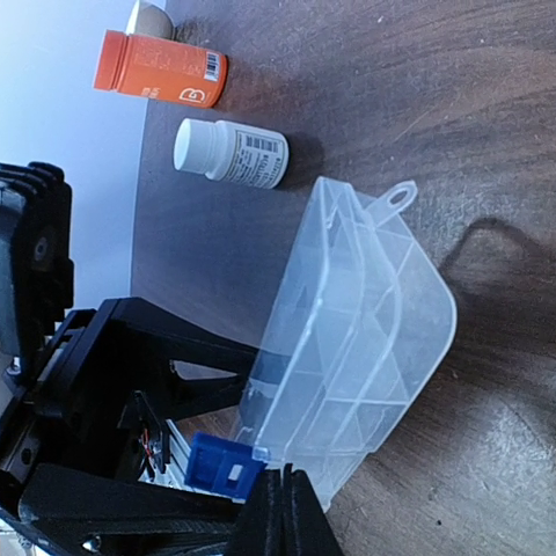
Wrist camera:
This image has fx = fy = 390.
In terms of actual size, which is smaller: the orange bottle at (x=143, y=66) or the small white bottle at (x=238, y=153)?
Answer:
small white bottle
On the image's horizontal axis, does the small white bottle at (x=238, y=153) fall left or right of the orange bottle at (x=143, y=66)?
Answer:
right
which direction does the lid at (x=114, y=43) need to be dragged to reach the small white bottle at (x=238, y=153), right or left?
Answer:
right
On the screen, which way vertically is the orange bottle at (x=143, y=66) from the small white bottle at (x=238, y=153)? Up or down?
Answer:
up
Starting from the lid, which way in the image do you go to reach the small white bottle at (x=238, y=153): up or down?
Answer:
down
